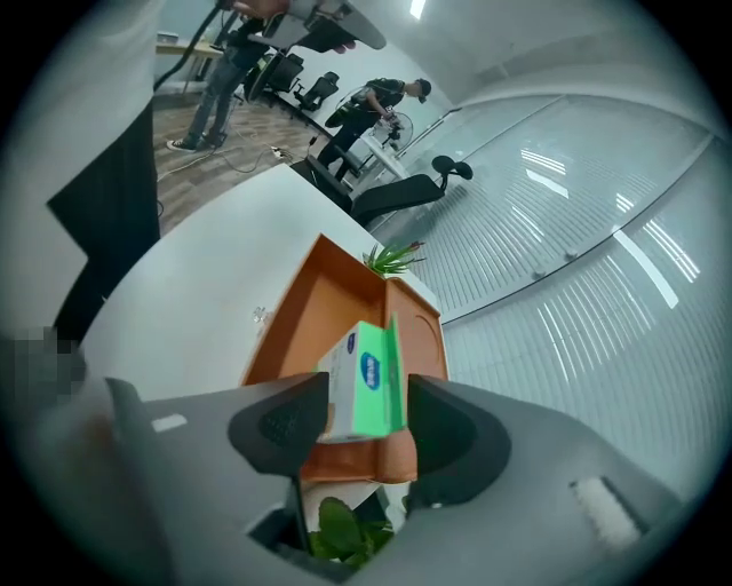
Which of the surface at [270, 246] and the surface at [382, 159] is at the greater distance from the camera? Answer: the surface at [382, 159]
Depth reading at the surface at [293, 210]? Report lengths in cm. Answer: 34.7 centimeters
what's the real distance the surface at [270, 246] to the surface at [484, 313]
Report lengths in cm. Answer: 56.2 centimeters
